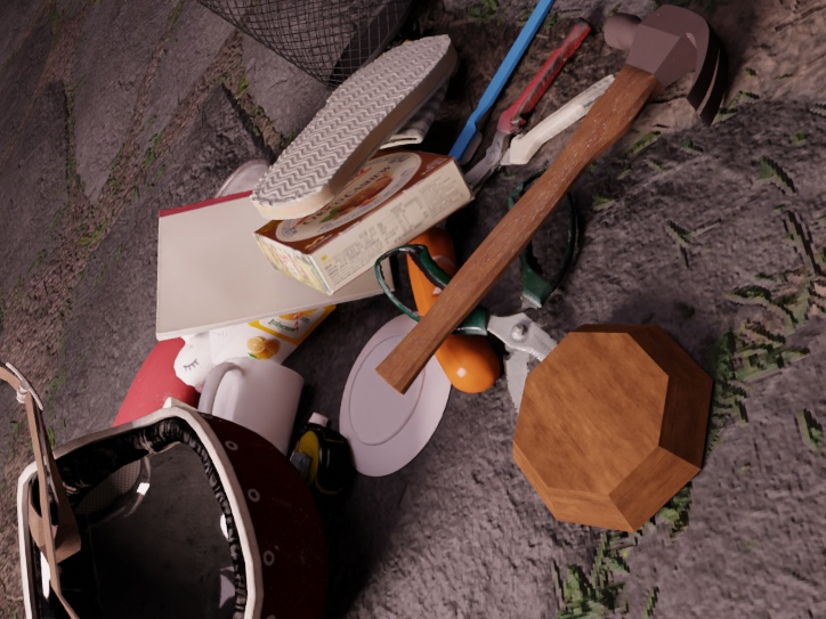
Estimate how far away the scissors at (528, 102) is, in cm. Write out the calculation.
Edge pixels: (590, 30), (467, 180)
Actual span across the view ≈ 15.2 cm
Span in the image = √((590 − 467)² + (180 − 30)²) = 194 px
Focal length ≈ 1050 px
Depth = focal length × actual span / span in the image = 1050 × 15.2 / 194 = 82.3 cm
